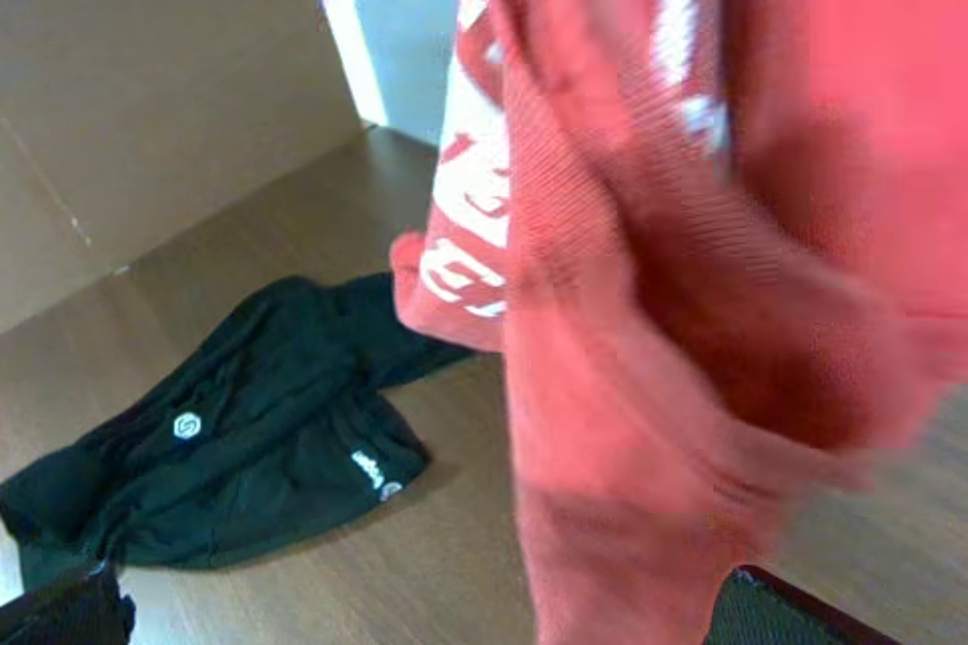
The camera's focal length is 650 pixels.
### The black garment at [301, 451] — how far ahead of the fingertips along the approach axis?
37.5 cm or so.

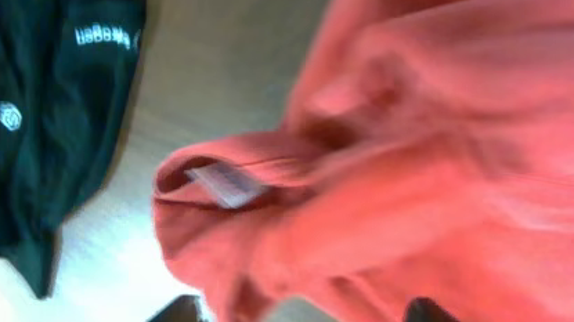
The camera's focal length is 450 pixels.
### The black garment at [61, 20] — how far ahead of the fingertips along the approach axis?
33.9 cm or so.

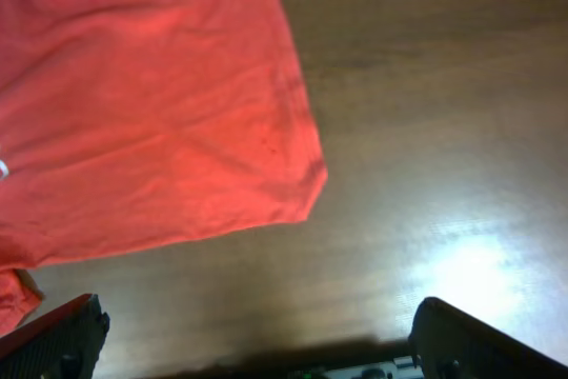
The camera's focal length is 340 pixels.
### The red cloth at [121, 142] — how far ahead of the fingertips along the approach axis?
29.7 cm or so.

